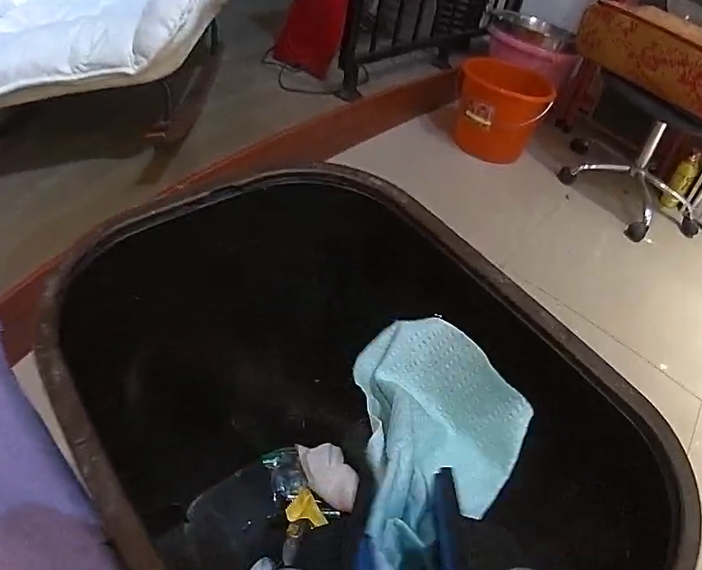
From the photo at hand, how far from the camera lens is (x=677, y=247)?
1.345 m

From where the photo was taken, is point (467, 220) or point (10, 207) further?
point (467, 220)

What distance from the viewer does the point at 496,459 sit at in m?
0.125

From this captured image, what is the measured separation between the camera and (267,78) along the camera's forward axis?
4.711 ft

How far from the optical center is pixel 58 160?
1.038 metres

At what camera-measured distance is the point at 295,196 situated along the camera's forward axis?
28.8 centimetres

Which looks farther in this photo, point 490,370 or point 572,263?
point 572,263

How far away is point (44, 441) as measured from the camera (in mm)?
157

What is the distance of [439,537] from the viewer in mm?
84

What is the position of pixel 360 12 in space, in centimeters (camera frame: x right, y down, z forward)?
(0.8, -72.3, 119.9)

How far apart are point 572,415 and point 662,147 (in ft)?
5.306

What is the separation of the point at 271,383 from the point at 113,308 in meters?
0.169

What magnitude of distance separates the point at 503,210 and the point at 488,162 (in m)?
0.244

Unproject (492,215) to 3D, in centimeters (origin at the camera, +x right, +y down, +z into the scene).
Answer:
(37.1, -19.2, 130.5)

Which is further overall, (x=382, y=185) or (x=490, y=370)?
(x=382, y=185)

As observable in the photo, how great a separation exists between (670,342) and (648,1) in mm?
1168

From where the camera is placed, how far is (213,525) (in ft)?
1.345

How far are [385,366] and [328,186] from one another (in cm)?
16.6

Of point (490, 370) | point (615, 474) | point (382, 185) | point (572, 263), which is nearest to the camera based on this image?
point (490, 370)

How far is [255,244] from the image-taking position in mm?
294

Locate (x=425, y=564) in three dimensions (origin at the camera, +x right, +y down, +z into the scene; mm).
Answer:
(15, 59, 95)

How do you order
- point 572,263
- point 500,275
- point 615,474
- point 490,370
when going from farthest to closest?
point 572,263
point 500,275
point 615,474
point 490,370

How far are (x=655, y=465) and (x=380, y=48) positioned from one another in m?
1.446
